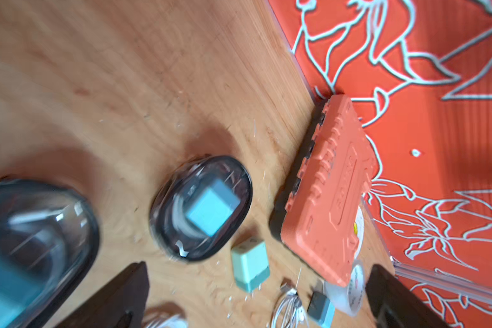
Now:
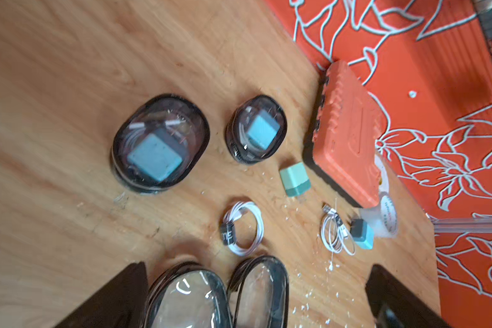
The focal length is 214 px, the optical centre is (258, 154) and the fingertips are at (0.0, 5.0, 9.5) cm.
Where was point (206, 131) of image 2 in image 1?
[92, 244]
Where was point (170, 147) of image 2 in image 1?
out of view
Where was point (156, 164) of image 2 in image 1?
out of view
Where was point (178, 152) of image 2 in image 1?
[14, 298]
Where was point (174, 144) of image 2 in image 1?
[10, 278]
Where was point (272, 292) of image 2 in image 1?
out of view
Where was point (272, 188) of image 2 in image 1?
[216, 277]
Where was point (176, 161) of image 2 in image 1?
[4, 319]
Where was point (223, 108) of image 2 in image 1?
[157, 163]
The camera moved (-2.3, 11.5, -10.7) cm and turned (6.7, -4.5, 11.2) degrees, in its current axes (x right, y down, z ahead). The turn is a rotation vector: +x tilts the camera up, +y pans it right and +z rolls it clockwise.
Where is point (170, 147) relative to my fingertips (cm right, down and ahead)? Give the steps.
Match in image 1: out of view, so can't triangulate
Depth by eye ≈ 22.1 cm
Right of the camera = (x - centre x) · depth / focal length = (170 - 258) · 22.1 / 214 = -9.1 cm
Down from the camera = (y - centre y) · depth / focal length = (147 - 154) · 22.1 / 214 = -0.7 cm
Offset = (right, down, depth) - fingertips = (-9.1, -0.7, 22.1) - (0.0, 5.0, 9.5) = (-9.1, -5.7, 12.6) cm
If I closed now, would that point be between the fingertips? no
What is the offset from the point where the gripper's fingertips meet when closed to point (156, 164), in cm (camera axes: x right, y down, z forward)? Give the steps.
Match in image 1: out of view, so can't triangulate
Depth by eye ≈ 20.8 cm
Right of the camera = (x - centre x) · depth / focal length = (156 - 258) · 20.8 / 214 = -9.9 cm
Down from the camera = (y - centre y) · depth / focal length = (164 - 154) · 20.8 / 214 = 1.0 cm
Offset = (right, down, depth) - fingertips = (-9.9, 1.0, 20.8) - (0.0, 5.0, 9.5) = (-9.9, -4.0, 11.3) cm
If I closed now, would that point be between the fingertips? no
